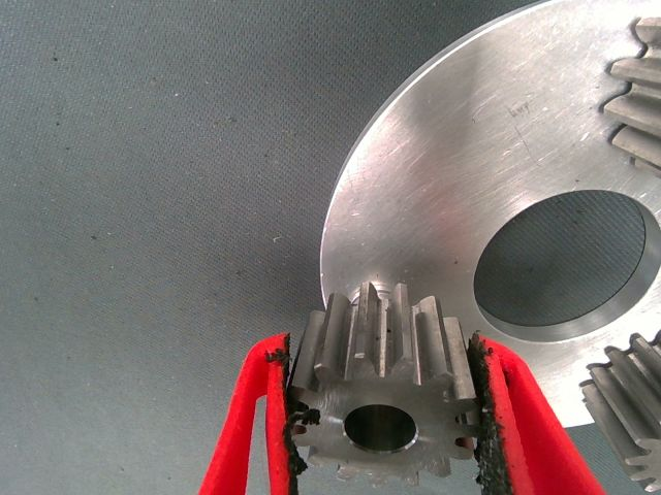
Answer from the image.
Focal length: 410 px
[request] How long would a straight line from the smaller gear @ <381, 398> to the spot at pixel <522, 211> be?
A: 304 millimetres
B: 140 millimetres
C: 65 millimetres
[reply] C
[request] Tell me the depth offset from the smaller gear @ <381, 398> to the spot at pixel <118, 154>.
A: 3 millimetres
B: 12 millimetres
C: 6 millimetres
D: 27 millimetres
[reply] D
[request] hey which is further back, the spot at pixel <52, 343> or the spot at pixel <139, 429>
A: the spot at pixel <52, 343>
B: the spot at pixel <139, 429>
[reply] B
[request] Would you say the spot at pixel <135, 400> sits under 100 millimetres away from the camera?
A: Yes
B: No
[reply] B
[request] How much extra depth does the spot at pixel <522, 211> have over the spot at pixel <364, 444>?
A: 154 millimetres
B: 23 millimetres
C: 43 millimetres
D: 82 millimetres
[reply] B
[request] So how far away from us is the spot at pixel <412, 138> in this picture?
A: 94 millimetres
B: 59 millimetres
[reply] A
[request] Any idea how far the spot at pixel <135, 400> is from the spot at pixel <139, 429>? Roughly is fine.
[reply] 18 millimetres
